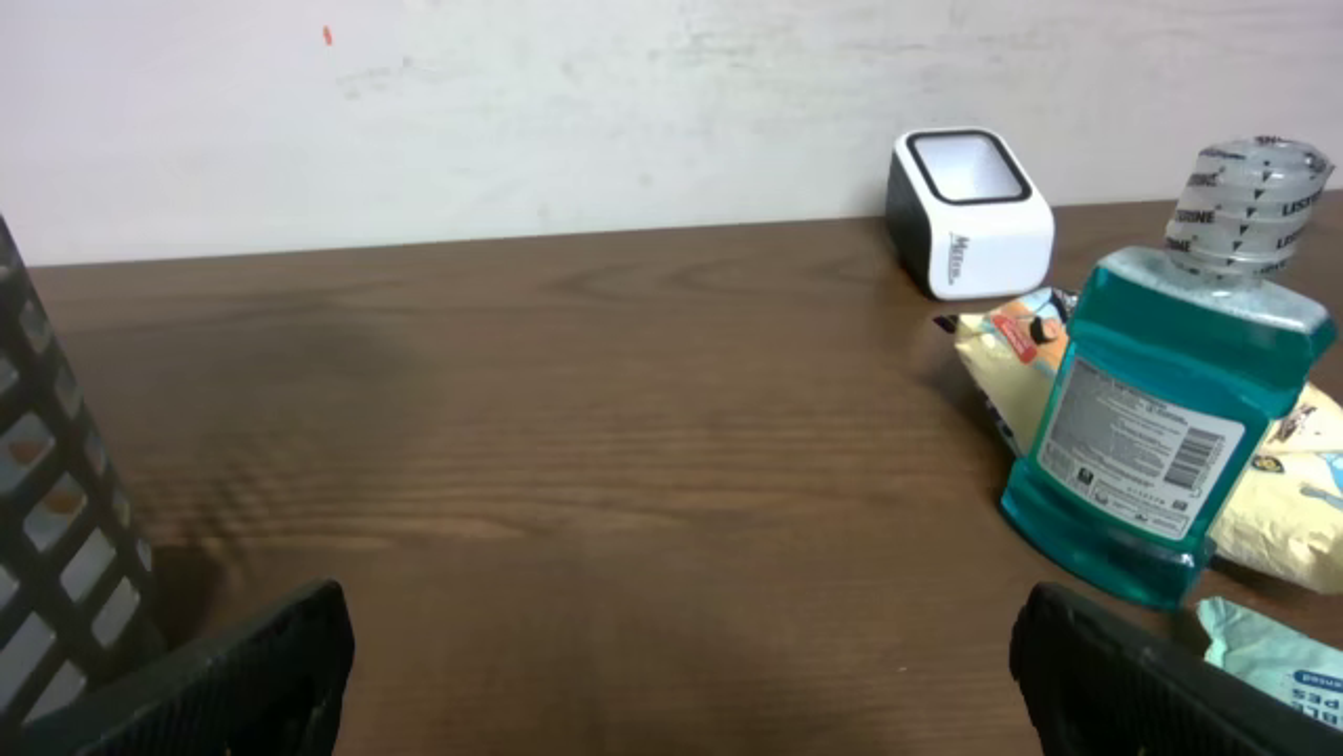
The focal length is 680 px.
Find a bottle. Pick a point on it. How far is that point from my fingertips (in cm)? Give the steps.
Where the fingertips would meet: pixel (669, 620), depth ≈ 9.5 cm
Bottle: pixel (1197, 339), depth ≈ 22.1 cm
Ahead = object depth - fingertip depth = 22.1 - 9.5 = 12.6 cm
Right of the fingertips ≈ 17.2 cm
Down from the fingertips ≈ -4.7 cm
Straight-line distance = √(ahead² + right² + down²) = √(12.6² + 17.2² + (-4.7)²) = 21.8 cm
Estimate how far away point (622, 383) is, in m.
0.412
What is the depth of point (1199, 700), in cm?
6.4
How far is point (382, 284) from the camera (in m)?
0.529
